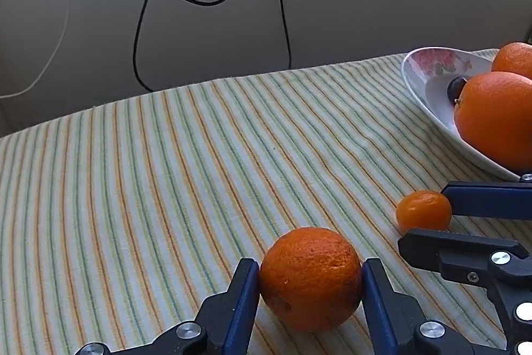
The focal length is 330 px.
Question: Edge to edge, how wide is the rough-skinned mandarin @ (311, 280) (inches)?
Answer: about 1.4 in

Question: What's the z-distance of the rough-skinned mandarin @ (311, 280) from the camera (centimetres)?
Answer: about 10.2 cm

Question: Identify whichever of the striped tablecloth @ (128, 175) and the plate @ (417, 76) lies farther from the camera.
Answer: the plate

